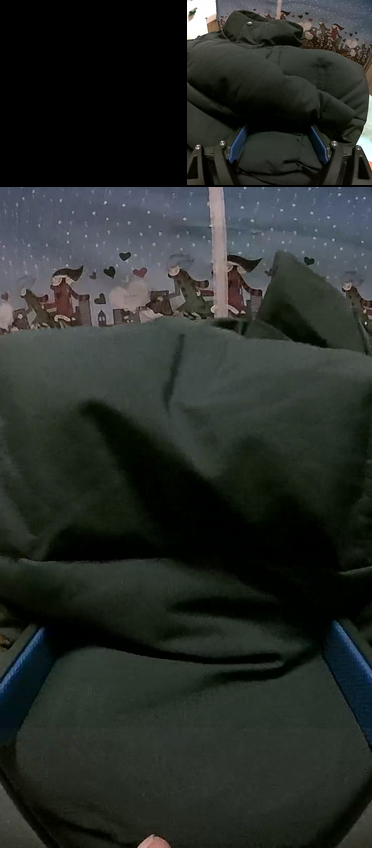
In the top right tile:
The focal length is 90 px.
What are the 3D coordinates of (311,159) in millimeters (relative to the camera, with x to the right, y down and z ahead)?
(27, 55, 59)

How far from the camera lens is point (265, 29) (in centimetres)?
17.7

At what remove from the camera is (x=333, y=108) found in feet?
0.274

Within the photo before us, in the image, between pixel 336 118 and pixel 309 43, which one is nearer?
pixel 336 118

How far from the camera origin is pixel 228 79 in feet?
0.259

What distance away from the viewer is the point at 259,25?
181mm

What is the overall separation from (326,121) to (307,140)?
2.8cm

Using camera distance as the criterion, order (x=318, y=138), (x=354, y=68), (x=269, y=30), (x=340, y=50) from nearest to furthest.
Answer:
(x=318, y=138)
(x=354, y=68)
(x=269, y=30)
(x=340, y=50)

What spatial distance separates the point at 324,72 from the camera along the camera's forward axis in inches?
4.36

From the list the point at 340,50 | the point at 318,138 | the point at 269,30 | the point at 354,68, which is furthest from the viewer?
the point at 340,50

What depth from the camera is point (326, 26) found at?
43.7cm

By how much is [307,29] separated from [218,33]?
533 mm

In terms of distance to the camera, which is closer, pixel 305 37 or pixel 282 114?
pixel 282 114

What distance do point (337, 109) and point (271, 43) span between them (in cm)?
17.5

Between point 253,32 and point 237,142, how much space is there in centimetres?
21.6

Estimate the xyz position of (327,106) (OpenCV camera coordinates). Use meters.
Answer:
(0.050, 0.014, 0.086)

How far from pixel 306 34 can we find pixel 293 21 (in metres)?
0.128

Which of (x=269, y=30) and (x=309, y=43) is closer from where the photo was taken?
(x=269, y=30)

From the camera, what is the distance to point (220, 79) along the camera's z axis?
0.258 feet

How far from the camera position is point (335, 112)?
0.082 metres

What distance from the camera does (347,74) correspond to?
0.099m

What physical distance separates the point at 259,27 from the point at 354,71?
0.702 ft

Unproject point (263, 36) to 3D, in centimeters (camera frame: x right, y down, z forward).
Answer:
(-3.4, -12.4, 17.6)
